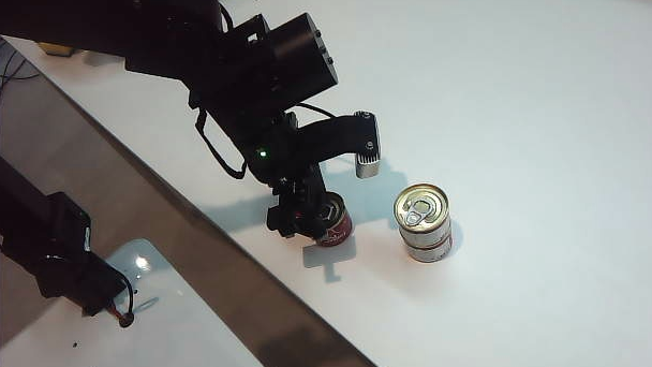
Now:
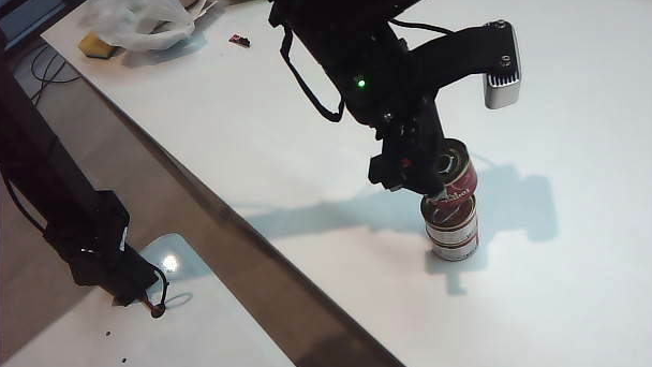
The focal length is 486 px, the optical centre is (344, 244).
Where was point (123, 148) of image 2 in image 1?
[90, 147]
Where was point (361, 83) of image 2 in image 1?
moved
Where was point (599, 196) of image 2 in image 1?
[569, 195]
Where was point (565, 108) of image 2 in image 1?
[535, 106]
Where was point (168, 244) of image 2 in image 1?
[136, 249]
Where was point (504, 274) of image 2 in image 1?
[477, 274]
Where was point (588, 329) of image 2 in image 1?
[560, 328]
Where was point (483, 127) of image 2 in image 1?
[454, 125]
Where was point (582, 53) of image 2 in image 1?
[551, 50]
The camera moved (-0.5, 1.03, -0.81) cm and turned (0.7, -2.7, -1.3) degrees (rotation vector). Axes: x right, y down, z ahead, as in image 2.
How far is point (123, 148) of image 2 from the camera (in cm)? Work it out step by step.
Same point in image 1: (90, 147)
Lens distortion: small
With the camera's turn undone = (90, 147) rotated by (-0.7, 2.7, 1.3) degrees = (121, 150)
Disparity in x = 121 − 123 = -2 px, too small to triangulate
Depth ≈ 203.2 cm
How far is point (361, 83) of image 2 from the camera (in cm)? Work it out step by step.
Same point in image 1: it moved, so can't triangulate
Depth ≈ 35.2 cm
